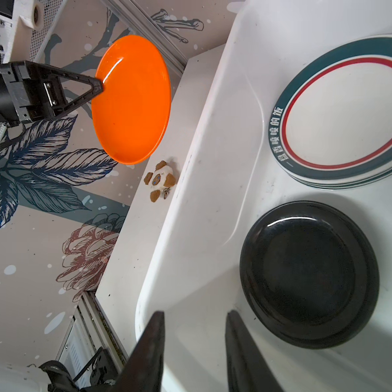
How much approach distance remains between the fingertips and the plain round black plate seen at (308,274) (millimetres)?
132 millimetres.
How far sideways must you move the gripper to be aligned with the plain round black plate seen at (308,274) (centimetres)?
Roughly 13.7 centimetres right.
